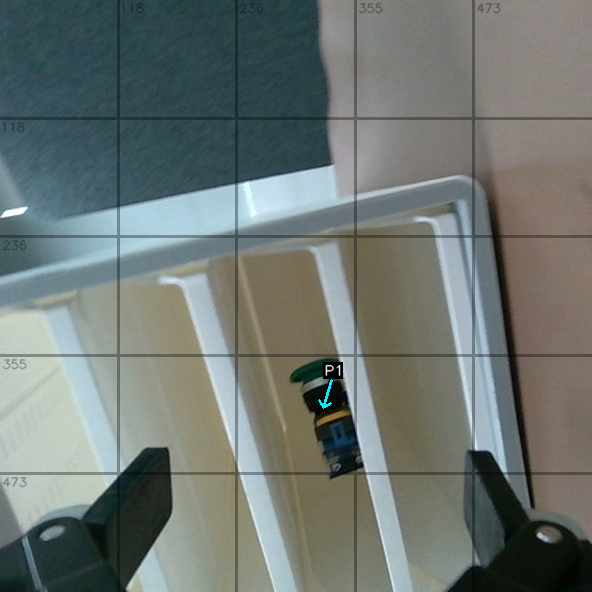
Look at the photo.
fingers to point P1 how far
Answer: Roughly 17.8 cm
